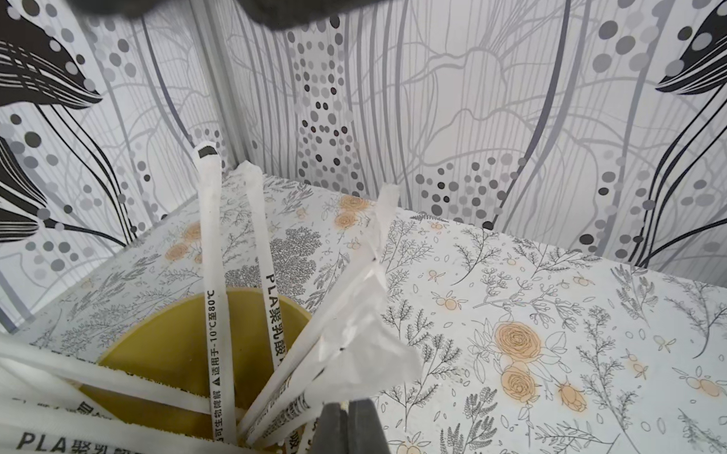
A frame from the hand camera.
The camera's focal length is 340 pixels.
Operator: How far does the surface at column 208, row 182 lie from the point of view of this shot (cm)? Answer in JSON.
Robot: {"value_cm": 16.6}
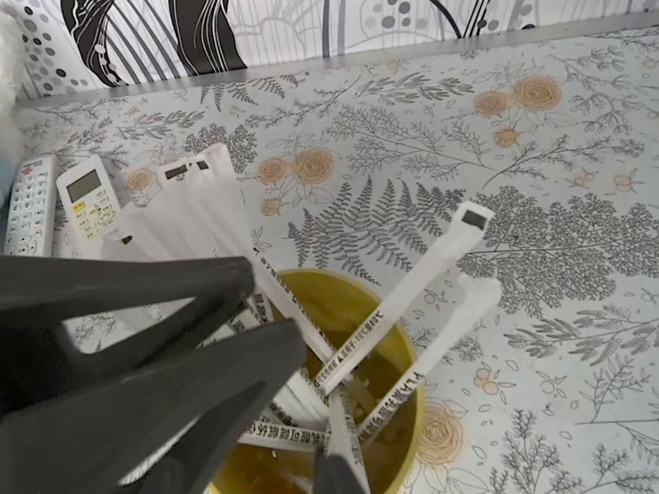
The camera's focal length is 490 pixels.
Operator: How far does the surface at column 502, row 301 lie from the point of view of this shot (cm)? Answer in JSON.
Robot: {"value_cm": 40.6}
